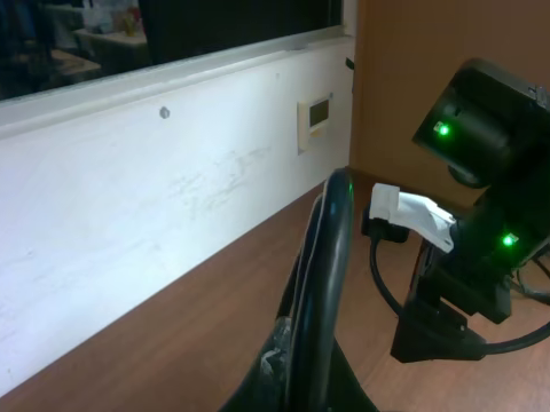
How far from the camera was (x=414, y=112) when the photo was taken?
928mm

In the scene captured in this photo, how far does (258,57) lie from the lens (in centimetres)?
74.6

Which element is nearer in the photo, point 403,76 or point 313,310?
point 313,310

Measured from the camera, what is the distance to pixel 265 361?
7.0 cm

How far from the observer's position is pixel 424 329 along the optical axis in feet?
0.906

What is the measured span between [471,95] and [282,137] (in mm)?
648

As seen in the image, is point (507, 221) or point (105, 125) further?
point (105, 125)

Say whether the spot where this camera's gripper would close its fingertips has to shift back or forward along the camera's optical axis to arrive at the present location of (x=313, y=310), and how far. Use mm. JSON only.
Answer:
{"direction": "back", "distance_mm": 28}

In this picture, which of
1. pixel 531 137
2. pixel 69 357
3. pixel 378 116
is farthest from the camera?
pixel 378 116

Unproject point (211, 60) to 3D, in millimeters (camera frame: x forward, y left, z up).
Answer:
(697, 115, 269)

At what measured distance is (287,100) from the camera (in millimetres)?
834

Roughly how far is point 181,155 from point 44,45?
24.5 cm

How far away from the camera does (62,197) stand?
55.4 cm

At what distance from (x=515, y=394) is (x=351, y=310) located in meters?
0.280

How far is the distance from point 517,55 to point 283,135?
0.523 m

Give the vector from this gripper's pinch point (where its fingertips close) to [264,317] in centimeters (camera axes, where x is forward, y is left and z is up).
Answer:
(58.1, 2.6, -16.8)

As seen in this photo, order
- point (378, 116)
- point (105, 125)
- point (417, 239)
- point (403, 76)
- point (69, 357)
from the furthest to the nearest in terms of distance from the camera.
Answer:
point (378, 116)
point (403, 76)
point (417, 239)
point (69, 357)
point (105, 125)

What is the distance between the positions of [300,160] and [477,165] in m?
0.713

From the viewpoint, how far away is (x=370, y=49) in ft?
3.091

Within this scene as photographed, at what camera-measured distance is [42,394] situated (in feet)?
1.920

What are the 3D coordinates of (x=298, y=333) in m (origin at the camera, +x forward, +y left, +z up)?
(0.067, -0.004, -0.023)

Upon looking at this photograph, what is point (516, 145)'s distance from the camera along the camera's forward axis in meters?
0.234

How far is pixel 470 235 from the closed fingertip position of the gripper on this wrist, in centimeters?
22.6

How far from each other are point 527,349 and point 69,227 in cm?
74.9

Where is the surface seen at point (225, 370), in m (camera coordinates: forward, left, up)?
(0.594, 0.077, -0.260)

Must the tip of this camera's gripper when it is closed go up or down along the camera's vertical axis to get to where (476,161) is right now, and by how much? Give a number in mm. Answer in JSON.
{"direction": "up", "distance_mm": 65}

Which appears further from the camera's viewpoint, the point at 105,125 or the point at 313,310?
the point at 105,125
